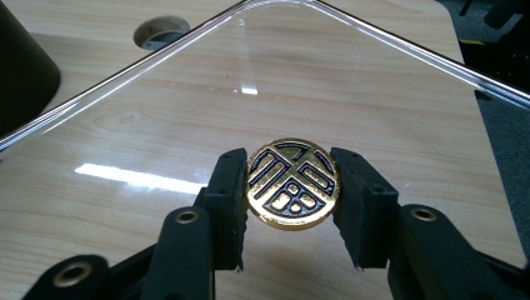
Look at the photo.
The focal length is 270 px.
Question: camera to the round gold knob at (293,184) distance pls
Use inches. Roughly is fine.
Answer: 3 in

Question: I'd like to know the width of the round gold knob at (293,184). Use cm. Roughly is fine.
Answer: 3 cm

